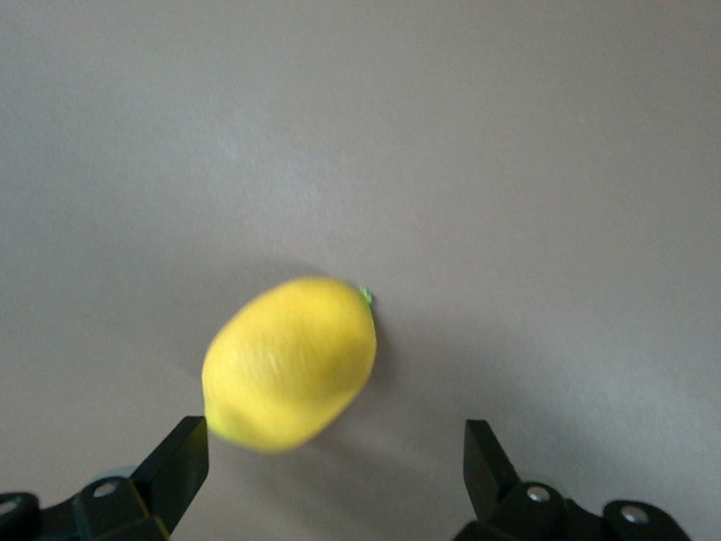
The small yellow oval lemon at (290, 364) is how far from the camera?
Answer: Looks like 179 mm.
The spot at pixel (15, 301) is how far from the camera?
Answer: Looks like 234 mm.
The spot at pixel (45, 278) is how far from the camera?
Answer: Looks like 234 mm.
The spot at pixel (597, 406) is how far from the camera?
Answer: Looks like 230 mm.
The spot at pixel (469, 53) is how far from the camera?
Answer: Looks like 233 mm.
